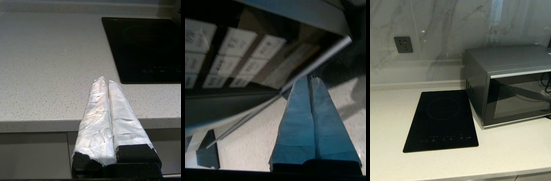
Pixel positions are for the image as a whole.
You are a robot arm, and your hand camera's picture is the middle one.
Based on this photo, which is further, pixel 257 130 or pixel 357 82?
pixel 257 130

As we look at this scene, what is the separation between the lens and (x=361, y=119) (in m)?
0.145

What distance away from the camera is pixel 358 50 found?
133 mm

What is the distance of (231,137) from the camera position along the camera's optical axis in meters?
0.407

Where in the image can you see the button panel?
[206,58]

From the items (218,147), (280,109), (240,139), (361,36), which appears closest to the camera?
(361,36)

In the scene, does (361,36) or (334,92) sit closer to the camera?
(361,36)

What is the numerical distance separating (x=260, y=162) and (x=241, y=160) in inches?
3.25

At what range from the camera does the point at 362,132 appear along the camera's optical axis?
0.477 ft

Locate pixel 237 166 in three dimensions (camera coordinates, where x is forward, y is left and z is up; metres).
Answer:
(0.389, 0.090, -0.179)

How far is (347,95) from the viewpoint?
0.155 meters

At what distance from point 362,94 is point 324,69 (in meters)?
0.046

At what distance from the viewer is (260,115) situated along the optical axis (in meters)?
0.291

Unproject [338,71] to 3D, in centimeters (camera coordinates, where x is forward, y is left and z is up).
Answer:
(15.8, -6.4, 1.9)

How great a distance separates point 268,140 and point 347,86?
0.571 ft

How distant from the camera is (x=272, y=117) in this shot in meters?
0.263

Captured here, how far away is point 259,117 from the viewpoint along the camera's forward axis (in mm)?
294

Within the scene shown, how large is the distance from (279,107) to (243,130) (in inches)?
5.44
